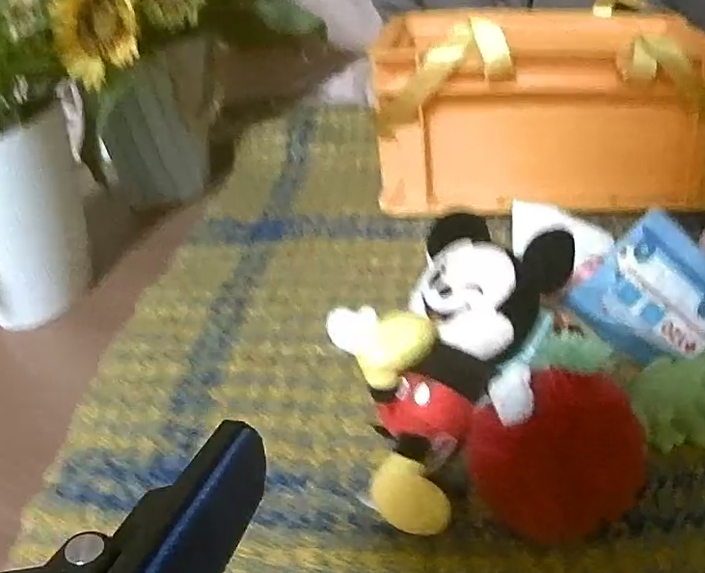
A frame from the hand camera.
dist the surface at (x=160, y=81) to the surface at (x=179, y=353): 0.27 metres
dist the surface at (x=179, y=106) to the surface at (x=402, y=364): 0.40 metres
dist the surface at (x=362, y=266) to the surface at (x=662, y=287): 0.22 metres
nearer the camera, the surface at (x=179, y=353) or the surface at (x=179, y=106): The surface at (x=179, y=353)
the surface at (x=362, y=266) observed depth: 0.43 metres
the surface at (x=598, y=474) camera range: 0.21 metres
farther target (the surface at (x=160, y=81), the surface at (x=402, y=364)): The surface at (x=160, y=81)
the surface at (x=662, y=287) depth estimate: 0.26 metres
